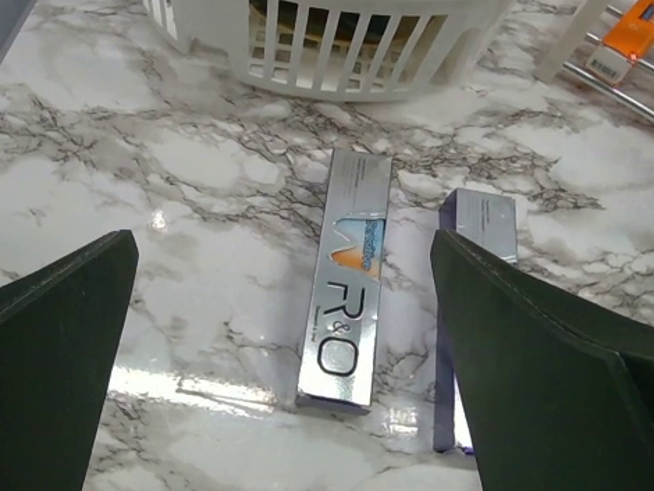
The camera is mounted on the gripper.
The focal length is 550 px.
Can the hand, opened 0.8 in, get around the silver toothpaste carton near (343, 320)?
Answer: No.
Work out how long the silver toothpaste carton near (343, 320) is. [inches] Round it.
Answer: 7
